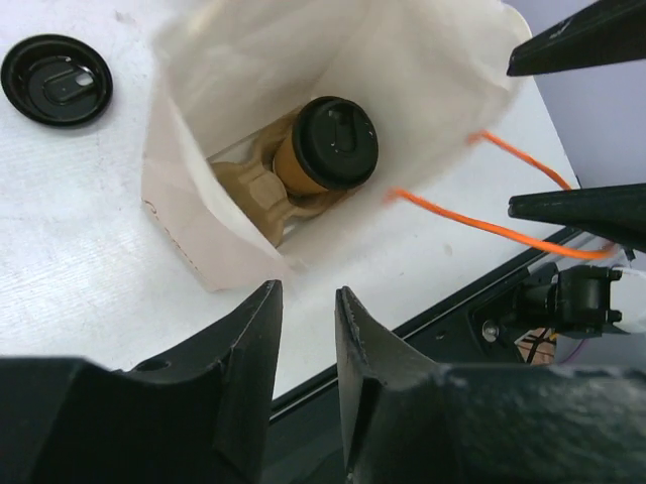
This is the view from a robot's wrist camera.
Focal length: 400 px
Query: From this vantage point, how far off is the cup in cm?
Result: 35.1 cm
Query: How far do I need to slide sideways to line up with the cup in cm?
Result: right by 0.9 cm
